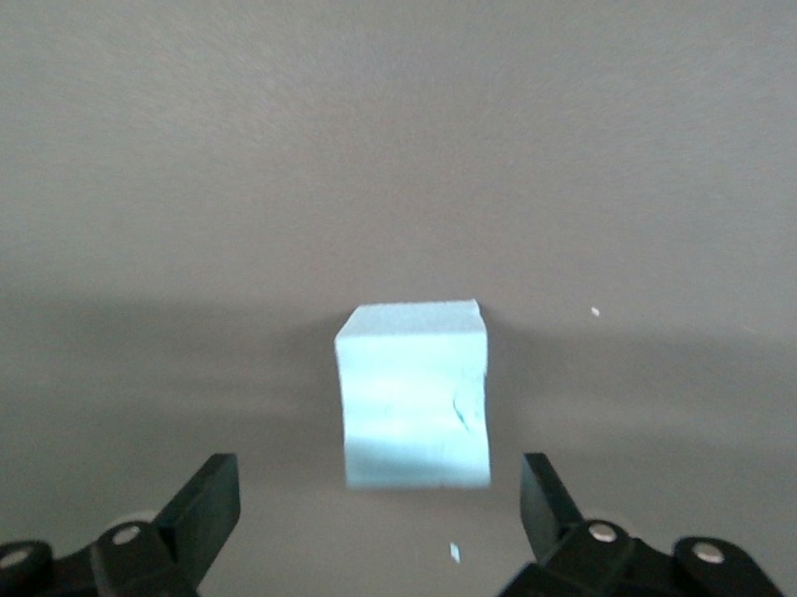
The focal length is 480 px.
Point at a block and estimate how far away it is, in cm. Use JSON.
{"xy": [411, 357], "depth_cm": 17.9}
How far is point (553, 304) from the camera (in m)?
0.23
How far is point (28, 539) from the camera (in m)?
0.27
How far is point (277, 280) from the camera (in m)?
0.24
